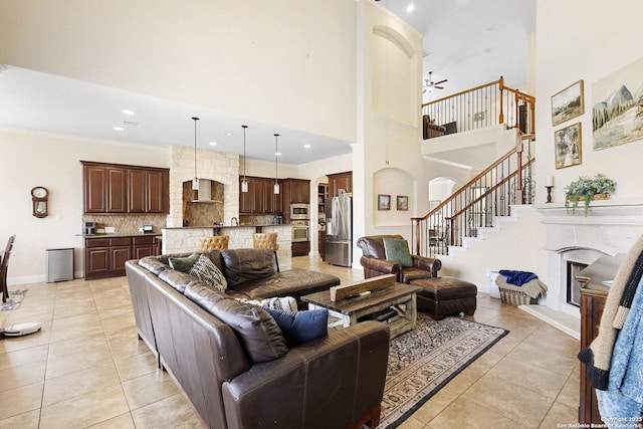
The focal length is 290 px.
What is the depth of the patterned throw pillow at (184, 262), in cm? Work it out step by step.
Edge pixels: (168, 258), (201, 253)
Actual size ≈ 35.5 cm
Apparent size = √((201 − 168)² + (258 − 253)²) = 33 px
Distance from the camera = focal length × actual size / apparent size = 290 × 35.5 / 33 = 312.0 cm
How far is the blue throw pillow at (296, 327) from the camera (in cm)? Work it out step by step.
Edge pixels: (266, 310), (327, 311)
Actual size ≈ 33.2 cm
Apparent size = √((327 − 266)² + (311 − 310)²) = 61 px
Distance from the camera = focal length × actual size / apparent size = 290 × 33.2 / 61 = 157.8 cm
